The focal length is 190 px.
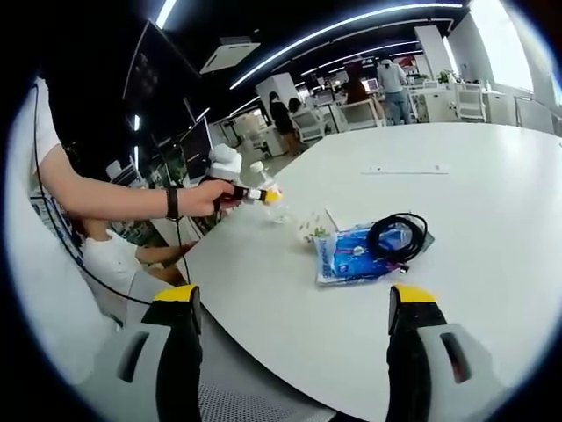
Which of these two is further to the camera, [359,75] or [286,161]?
[286,161]

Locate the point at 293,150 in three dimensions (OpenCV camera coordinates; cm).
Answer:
(8.6, -116.7, 384.7)

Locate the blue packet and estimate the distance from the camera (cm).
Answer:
(351, 257), 29.0 cm

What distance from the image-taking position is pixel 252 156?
15.612 feet

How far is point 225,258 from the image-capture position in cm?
47.2

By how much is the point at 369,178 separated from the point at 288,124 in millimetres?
3323

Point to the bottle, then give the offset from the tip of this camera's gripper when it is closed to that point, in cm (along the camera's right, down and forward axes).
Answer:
(279, 211), offset (-3.8, -4.0, 36.5)

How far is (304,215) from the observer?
49.6cm

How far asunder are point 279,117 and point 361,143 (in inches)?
119.05

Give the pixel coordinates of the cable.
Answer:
[397, 236]

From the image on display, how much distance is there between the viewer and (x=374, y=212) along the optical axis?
39.1 cm

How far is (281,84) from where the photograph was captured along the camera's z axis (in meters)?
4.34

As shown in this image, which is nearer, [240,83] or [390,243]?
[390,243]

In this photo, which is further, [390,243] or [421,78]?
[421,78]

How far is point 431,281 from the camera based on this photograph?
0.20 metres

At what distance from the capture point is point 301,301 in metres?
0.28

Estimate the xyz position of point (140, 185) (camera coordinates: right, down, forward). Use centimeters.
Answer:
(-381.3, -49.8, 357.4)

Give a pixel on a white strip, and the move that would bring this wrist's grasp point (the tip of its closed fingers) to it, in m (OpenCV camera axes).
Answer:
[399,169], offset (0.329, -0.167, 0.366)

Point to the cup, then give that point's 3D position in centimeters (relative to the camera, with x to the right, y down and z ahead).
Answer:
[313,230], at (4.5, 4.9, 35.8)

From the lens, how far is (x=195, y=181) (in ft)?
2.67

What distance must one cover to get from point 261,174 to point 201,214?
0.613 feet

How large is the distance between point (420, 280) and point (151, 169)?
17.356 feet
